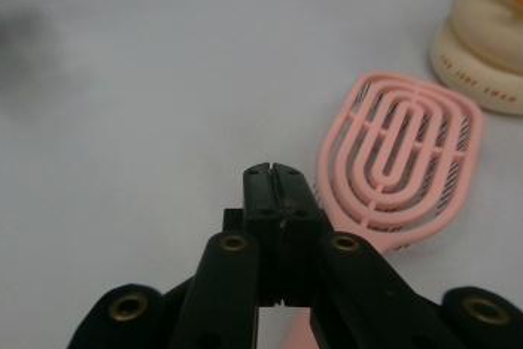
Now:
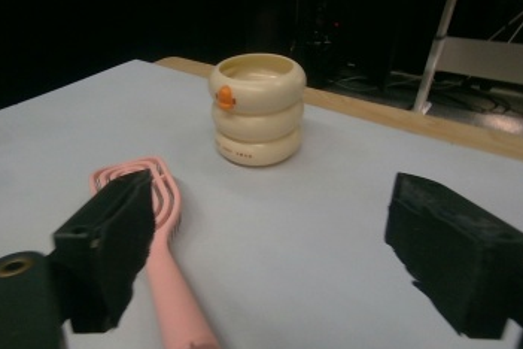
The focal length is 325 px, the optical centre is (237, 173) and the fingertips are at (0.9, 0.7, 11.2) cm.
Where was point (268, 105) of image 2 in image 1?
out of view
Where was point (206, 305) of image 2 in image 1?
out of view
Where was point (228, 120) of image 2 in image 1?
[510, 27]
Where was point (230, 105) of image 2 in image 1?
out of view
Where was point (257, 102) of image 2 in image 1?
out of view
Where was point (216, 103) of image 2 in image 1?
out of view
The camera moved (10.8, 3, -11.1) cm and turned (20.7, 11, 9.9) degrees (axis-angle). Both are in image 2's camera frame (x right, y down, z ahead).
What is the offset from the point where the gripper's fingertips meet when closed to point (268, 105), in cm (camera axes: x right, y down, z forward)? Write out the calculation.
Match in image 1: out of view, so can't triangulate
Depth by eye ≈ 31.2 cm
Right of the camera = (x - centre x) × depth / focal length = (268 - 237) × 31.2 / 325 = 3.0 cm
Down from the camera = (y - centre y) × depth / focal length = (105 - 173) × 31.2 / 325 = -6.5 cm
From the fingertips = (right, down, depth) - fingertips = (3.0, -6.5, 31.2) - (0.9, 0.7, 11.2) = (2.1, -7.2, 20.0) cm
Between the fingers? no
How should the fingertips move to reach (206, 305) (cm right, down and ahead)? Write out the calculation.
Match in image 1: out of view, so can't triangulate
Depth by eye ≈ 23.7 cm
Right of the camera = (x - centre x) × depth / focal length = (206 - 237) × 23.7 / 325 = -2.3 cm
Down from the camera = (y - centre y) × depth / focal length = (305 - 173) × 23.7 / 325 = 9.6 cm
From the fingertips = (right, down, depth) - fingertips = (-2.3, 9.6, 23.7) - (0.9, 0.7, 11.2) = (-3.2, 8.9, 12.5) cm
Between the fingers? no
